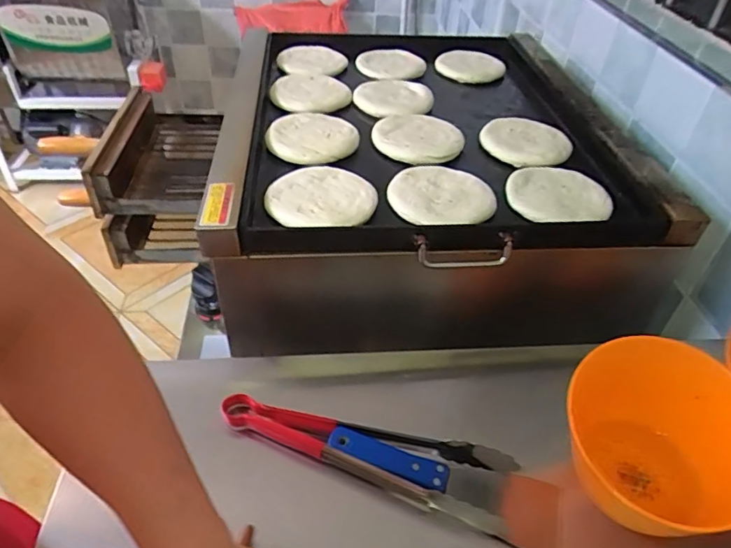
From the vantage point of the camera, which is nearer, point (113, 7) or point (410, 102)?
point (410, 102)

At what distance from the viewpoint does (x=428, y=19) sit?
206.5 cm

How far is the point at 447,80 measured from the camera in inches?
37.95

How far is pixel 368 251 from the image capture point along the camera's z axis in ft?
1.927

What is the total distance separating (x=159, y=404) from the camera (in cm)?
36.1

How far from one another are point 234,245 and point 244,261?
0.117 feet

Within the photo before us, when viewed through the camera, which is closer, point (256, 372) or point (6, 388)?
point (6, 388)

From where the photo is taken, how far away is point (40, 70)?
5.652ft

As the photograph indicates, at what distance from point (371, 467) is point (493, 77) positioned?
79.1cm

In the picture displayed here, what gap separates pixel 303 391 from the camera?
2.300 ft

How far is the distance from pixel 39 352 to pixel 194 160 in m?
0.601

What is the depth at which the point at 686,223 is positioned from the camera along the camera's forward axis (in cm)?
62.2

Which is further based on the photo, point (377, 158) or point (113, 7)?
point (113, 7)

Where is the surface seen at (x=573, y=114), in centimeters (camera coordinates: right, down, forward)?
(32.9, -25.1, 83.3)

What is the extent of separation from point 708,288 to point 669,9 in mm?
677

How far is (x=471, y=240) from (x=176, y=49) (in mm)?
1882

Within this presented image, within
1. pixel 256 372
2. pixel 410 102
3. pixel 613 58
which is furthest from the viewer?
pixel 613 58

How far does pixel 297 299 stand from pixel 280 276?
1.46 inches

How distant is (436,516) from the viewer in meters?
0.488

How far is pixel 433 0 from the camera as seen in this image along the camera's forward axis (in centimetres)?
199.9

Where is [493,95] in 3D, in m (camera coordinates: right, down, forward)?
(0.225, -0.314, 0.927)

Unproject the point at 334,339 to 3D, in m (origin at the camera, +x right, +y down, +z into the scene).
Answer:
(-0.039, 0.081, 0.651)

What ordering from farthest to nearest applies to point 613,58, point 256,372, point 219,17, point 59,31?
point 219,17, point 59,31, point 613,58, point 256,372
